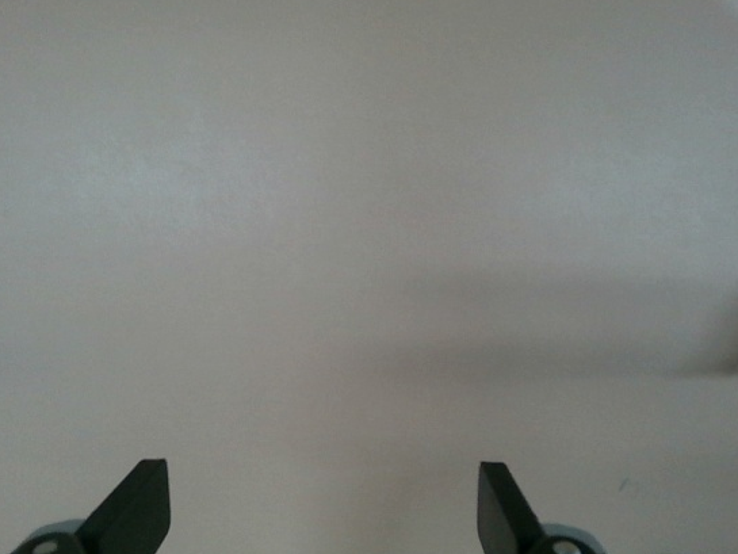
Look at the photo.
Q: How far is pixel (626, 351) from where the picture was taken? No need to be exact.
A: That's 65 centimetres.
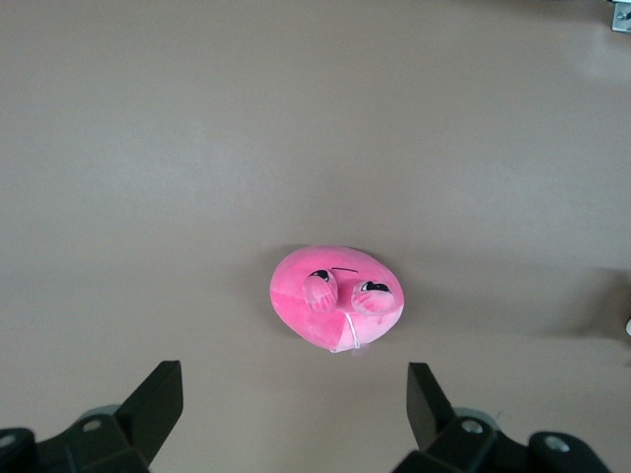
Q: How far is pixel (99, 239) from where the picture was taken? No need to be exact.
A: That's 62 centimetres.
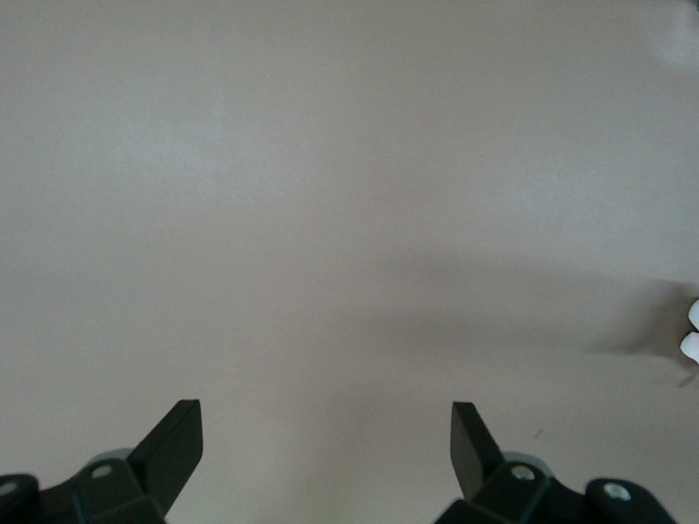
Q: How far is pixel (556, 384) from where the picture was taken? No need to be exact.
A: That's 66 centimetres.
